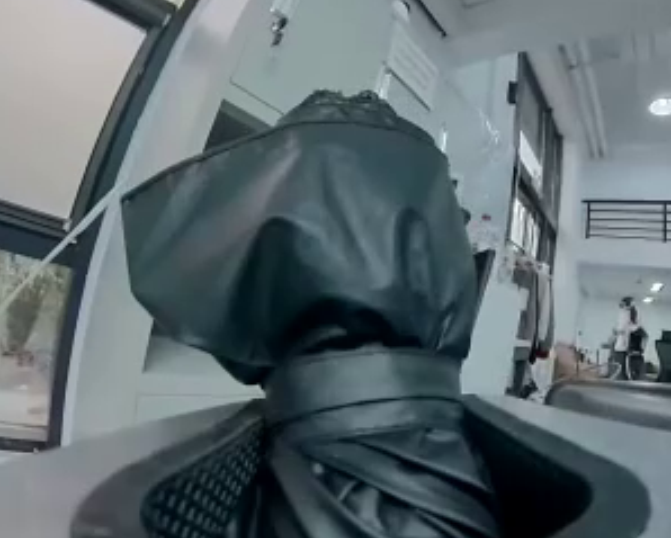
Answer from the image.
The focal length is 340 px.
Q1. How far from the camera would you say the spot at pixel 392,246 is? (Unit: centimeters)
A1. 8.0cm

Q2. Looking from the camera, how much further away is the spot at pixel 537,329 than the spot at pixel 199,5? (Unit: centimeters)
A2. 146.5cm

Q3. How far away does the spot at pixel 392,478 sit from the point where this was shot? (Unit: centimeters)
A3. 7.0cm

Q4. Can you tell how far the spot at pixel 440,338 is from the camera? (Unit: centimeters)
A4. 8.6cm

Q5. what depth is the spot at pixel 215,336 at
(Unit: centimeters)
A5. 8.4cm

